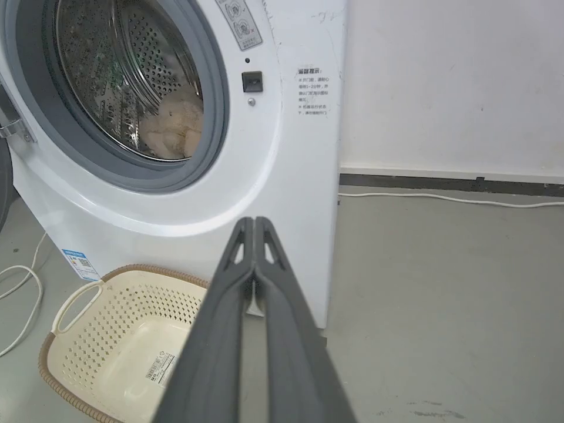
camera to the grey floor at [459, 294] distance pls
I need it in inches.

25.4 inches.

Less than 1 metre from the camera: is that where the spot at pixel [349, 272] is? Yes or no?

Yes.

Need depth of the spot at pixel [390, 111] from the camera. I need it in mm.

803 millimetres.

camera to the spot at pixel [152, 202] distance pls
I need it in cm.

46.5 centimetres.

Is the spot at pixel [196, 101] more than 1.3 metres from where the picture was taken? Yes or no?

No.

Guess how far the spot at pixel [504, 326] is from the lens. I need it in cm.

58.5 centimetres.

